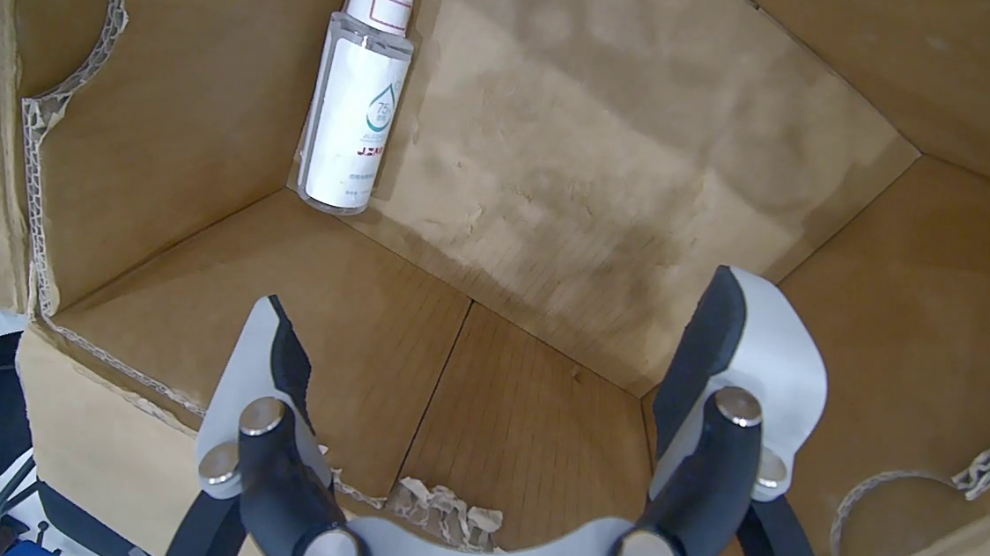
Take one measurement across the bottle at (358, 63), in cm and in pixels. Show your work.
Physical span ≈ 4.0 cm
Endpoints: (322, 55), (405, 74)
Span in the image = √((405 − 322)² + (74 − 55)²) = 85 px
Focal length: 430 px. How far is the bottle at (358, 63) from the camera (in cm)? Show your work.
Depth = focal length × physical span ÷ span in the image = 430 × 4.0 ÷ 85 = 20.2 cm
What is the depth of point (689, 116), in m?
0.214
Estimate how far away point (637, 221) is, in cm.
24.6
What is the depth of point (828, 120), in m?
0.202
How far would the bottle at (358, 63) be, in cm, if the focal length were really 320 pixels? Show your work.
Depth = focal length × physical span ÷ span in the image = 320 × 4.0 ÷ 85 = 15.1 cm
